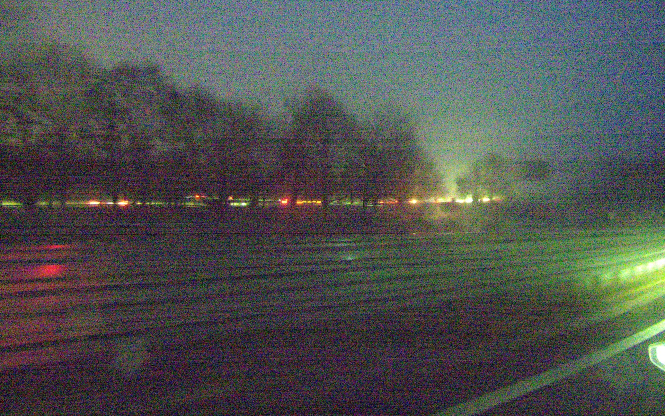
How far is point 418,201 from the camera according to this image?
3119cm

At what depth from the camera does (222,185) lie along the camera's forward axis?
2760 cm

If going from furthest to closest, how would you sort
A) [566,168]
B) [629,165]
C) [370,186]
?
1. [629,165]
2. [566,168]
3. [370,186]

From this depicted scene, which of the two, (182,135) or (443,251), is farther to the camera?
(182,135)

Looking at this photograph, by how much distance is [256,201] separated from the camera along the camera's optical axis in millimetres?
55401

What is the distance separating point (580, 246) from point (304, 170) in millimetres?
24458

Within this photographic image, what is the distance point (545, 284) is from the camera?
5930 millimetres

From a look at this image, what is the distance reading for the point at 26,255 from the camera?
2145 mm

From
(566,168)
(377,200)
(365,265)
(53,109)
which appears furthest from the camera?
(566,168)

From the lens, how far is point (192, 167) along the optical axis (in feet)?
72.6

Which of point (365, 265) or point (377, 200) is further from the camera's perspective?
point (377, 200)

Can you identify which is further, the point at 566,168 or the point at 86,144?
the point at 566,168

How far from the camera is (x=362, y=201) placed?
66454 millimetres

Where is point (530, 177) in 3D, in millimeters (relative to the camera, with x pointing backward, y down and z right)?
(-44253, -4157, 25329)

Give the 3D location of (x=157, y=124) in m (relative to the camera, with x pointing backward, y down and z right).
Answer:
(-23.45, -5.67, -12.18)

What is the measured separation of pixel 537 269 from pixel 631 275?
4.27 metres

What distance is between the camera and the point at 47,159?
19.7 m

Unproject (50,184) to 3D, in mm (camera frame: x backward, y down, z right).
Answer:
(-23400, -1706, -19540)

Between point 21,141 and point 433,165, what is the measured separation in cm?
3086

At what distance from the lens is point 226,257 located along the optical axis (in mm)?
2626

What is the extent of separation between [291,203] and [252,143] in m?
28.7

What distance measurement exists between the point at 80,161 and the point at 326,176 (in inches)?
847

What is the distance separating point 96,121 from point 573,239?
26.0m
